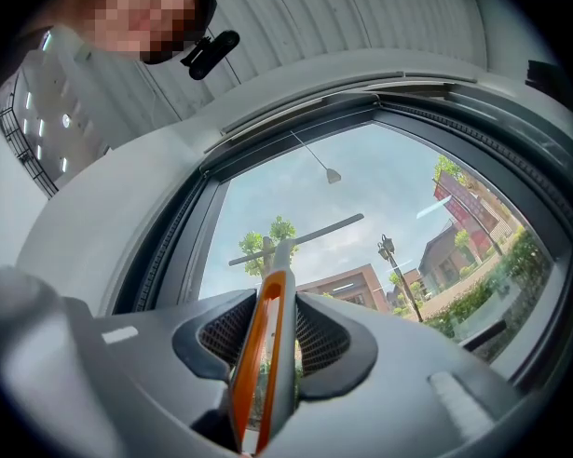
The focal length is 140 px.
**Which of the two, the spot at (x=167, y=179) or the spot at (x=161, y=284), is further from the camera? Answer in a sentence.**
In terms of distance to the camera, between the spot at (x=167, y=179) and the spot at (x=161, y=284) the larger belongs to the spot at (x=167, y=179).

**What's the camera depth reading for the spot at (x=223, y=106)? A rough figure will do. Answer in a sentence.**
The distance between the lens and the spot at (x=223, y=106) is 91 centimeters.

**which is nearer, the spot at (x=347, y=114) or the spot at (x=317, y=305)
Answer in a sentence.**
Comparing the spot at (x=347, y=114) with the spot at (x=317, y=305), the nearer to the camera is the spot at (x=317, y=305).

